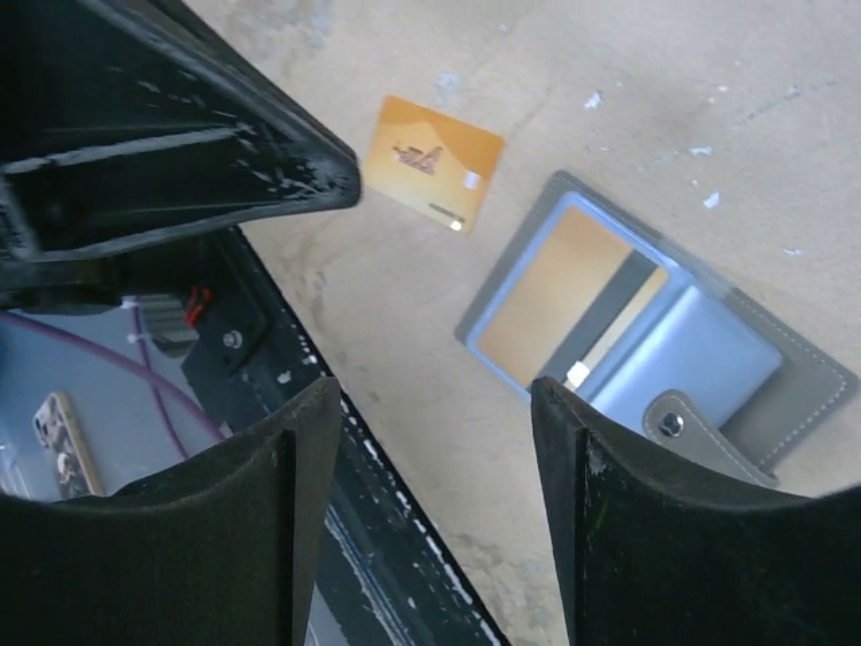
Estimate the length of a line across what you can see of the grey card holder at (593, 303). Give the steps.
Physical span ≈ 15.4 cm
Edges: (502, 256), (794, 446)
Span in pixels = √((794 − 502)² + (446 − 256)²) = 348 px
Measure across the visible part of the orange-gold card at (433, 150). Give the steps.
Physical span ≈ 5.3 cm
Edges: (412, 208), (447, 116)
Span in pixels = √((447 − 412)² + (208 − 116)²) = 98 px
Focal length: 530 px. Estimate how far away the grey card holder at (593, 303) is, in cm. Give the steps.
Depth = focal length × physical span / span in pixels = 530 × 15.4 / 348 = 23.5 cm
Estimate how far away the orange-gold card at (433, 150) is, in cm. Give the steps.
Depth = focal length × physical span / span in pixels = 530 × 5.3 / 98 = 28.7 cm
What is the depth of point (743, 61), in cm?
21.1
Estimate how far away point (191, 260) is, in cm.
38.6
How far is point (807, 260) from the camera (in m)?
0.206
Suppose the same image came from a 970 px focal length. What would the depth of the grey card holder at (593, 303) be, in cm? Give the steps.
Depth = focal length × physical span / span in pixels = 970 × 15.4 / 348 = 42.9 cm
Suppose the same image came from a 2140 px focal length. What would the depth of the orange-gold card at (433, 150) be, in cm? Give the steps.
Depth = focal length × physical span / span in pixels = 2140 × 5.3 / 98 = 115.7 cm
